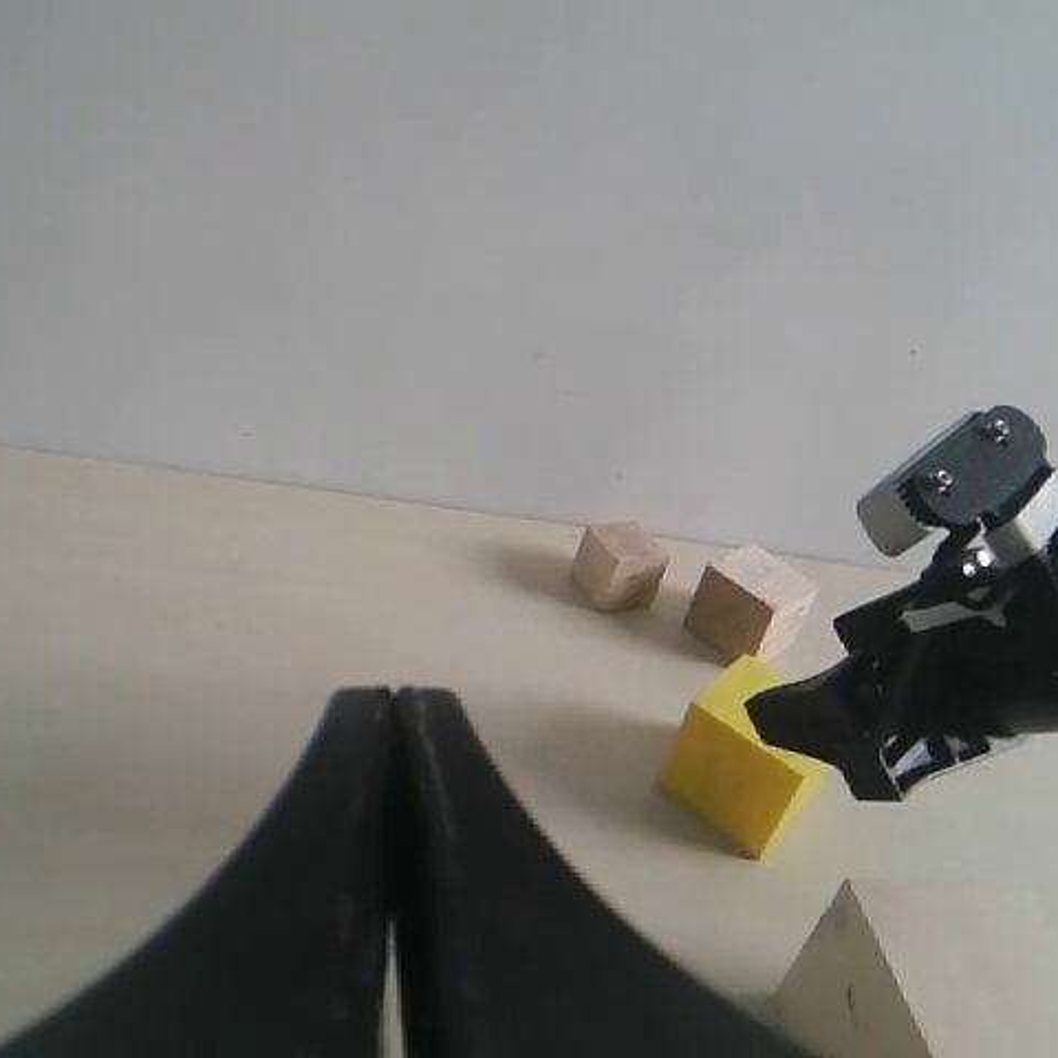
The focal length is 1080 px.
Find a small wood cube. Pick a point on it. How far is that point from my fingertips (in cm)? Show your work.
Where the fingertips would meet: pixel (407, 769), depth: about 12.0 cm
Small wood cube: pixel (620, 567), depth: about 66.2 cm
Ahead = object depth - fingertip depth = 66.2 - 12.0 = 54.2 cm
Right of the fingertips: about 13.7 cm
Down from the fingertips: about 2.2 cm
Total distance = sqrt(ahead^2 + right^2 + down^2) = sqrt(54.2^2 + 13.7^2 + 2.2^2) = 55.9 cm
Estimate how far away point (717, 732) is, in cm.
52.4
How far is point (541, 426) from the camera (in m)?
0.716
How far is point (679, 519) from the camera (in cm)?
76.2
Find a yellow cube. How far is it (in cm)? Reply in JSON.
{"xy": [746, 783], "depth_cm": 52.1}
